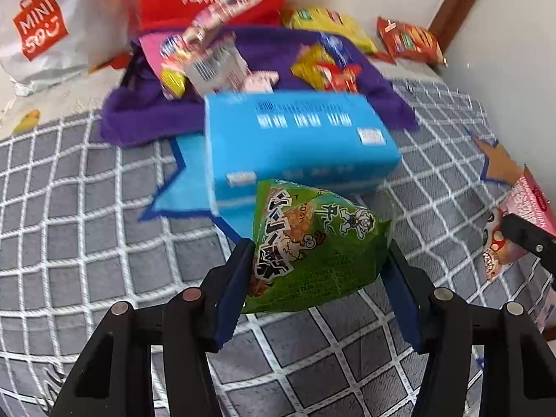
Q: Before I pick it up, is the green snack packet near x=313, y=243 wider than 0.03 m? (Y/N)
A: Y
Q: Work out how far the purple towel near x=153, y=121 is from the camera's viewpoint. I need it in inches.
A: approximately 7.6 in
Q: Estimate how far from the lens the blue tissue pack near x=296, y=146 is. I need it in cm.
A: approximately 18.3 cm
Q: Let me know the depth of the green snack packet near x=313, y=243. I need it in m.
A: approximately 0.098 m
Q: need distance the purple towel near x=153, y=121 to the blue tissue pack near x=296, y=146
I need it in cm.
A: approximately 13.4 cm
